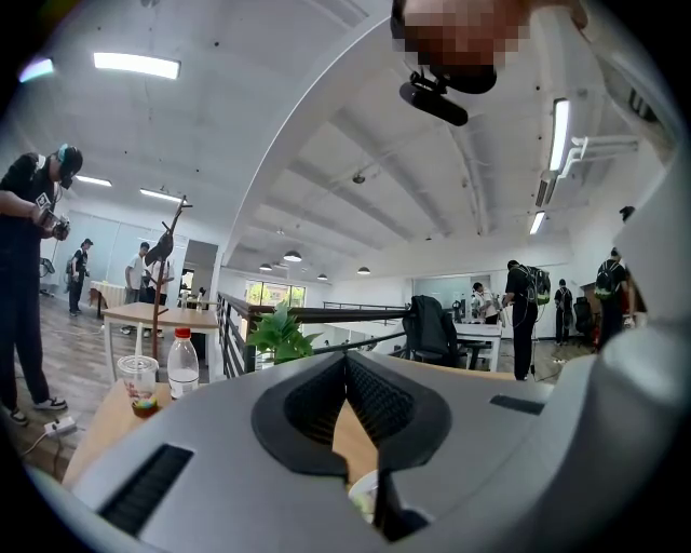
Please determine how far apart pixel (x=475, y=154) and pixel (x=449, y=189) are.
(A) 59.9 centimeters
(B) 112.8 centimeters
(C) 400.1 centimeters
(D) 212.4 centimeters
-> B
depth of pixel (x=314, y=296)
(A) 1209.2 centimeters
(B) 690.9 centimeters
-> B
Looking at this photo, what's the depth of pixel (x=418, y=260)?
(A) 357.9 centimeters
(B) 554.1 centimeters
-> B
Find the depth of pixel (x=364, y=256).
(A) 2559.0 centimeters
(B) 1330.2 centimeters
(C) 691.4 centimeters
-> C
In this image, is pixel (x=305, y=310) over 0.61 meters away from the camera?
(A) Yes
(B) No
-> A
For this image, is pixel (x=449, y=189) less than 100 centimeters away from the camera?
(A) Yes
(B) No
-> B
